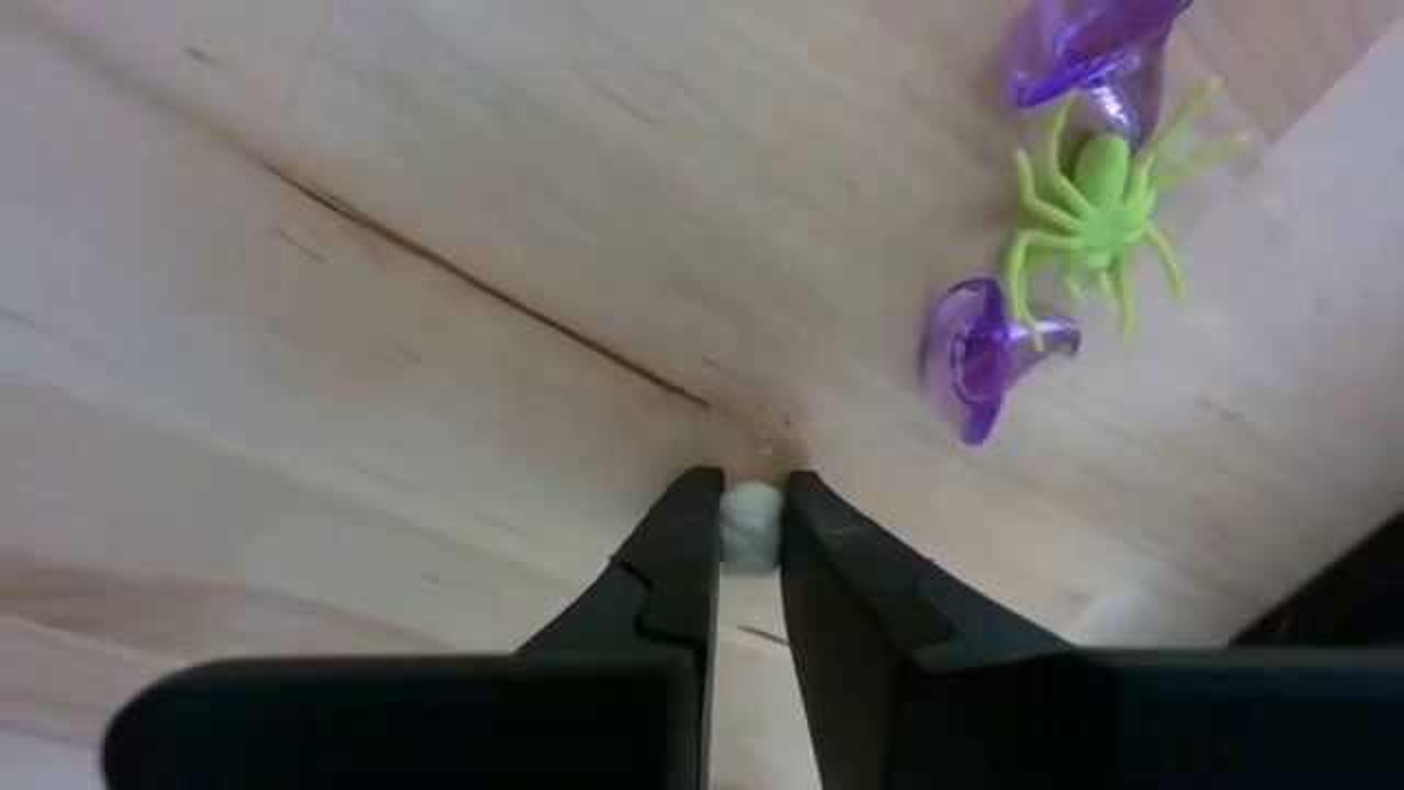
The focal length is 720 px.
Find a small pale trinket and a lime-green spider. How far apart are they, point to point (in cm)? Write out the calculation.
Small pale trinket: at (751, 510), depth ~ 10.2 cm
Lime-green spider: at (1087, 209), depth ~ 8.8 cm
Gap in the image plane ~ 5.6 cm
Depth gap = 10.2 - 8.8 = 1.4 cm
Distance = sqrt(gap in the image plane**2 + depth gap**2) = sqrt(5.6**2 + 1.4**2) = 5.8 cm
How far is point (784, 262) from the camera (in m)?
0.09
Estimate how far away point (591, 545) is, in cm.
10.9
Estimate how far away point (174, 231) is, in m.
0.08
